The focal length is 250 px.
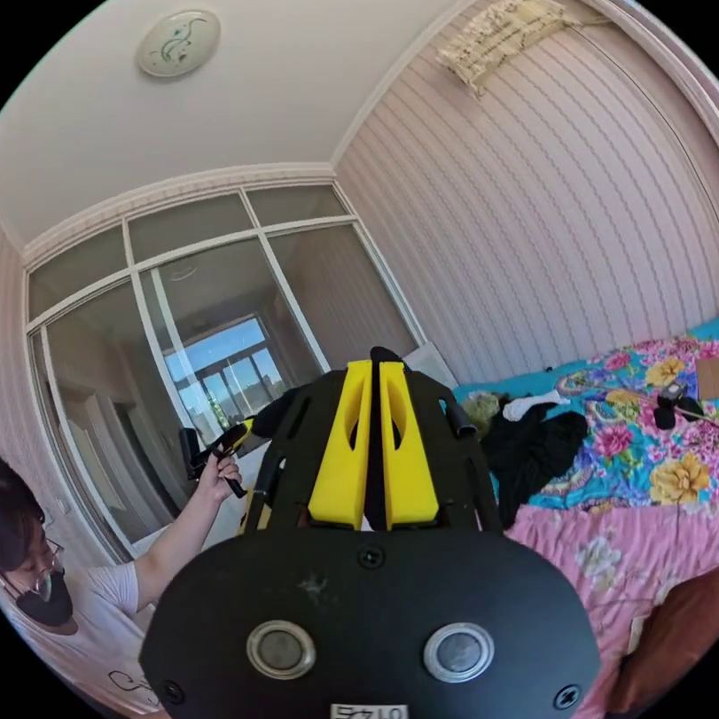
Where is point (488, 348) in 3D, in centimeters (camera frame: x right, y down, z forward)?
(114.2, -9.5, 201.5)

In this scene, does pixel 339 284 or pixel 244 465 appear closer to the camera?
pixel 244 465

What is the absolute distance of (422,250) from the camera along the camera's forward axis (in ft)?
6.90

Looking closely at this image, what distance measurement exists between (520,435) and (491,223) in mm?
1499

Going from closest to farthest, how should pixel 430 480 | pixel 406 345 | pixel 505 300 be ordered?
pixel 430 480 → pixel 505 300 → pixel 406 345

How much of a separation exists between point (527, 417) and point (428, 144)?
86.37 inches

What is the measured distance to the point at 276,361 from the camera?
1912 millimetres

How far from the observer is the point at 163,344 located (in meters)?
1.44

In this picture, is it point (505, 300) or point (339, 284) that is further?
point (339, 284)

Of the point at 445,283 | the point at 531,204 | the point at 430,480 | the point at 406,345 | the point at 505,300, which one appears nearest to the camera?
the point at 430,480

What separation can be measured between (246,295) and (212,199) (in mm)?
1086

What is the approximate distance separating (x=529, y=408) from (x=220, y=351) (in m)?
2.15

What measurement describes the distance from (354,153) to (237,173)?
1216 millimetres

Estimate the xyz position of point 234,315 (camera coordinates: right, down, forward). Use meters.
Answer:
(-0.992, -0.349, 1.819)

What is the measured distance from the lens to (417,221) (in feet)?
6.58

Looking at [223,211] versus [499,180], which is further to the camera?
[223,211]

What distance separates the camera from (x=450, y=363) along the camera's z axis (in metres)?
2.41

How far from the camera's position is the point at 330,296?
225.0 centimetres

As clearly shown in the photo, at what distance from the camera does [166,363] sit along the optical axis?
142.1cm

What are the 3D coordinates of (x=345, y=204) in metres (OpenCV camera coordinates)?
(-0.171, -1.711, 2.446)

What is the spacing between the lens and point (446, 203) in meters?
1.73

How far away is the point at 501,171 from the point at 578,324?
1231 mm

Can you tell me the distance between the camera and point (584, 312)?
4.182 feet
